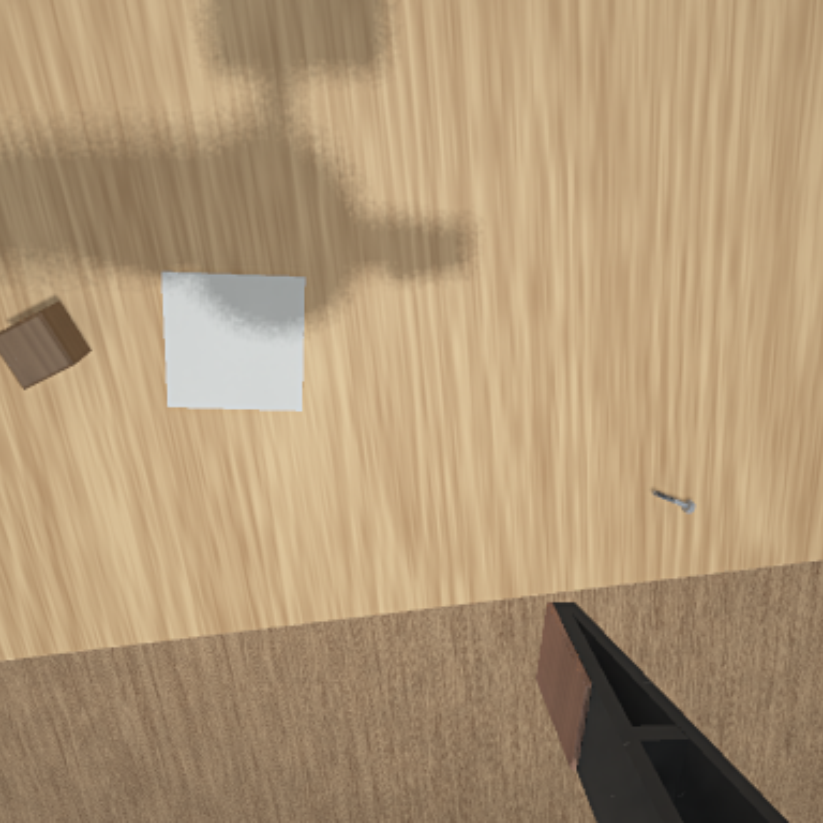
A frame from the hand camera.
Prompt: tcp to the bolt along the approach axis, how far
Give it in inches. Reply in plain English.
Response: 9.4in along the approach axis.

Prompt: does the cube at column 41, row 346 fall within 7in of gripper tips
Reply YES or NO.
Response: NO.

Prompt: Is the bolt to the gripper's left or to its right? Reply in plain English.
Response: Going by the photo, right.

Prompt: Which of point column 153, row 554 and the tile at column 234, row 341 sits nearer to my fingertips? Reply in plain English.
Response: The answer is the tile at column 234, row 341.

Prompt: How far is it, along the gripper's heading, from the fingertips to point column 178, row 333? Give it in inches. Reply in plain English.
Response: About 9.6in along the axis.

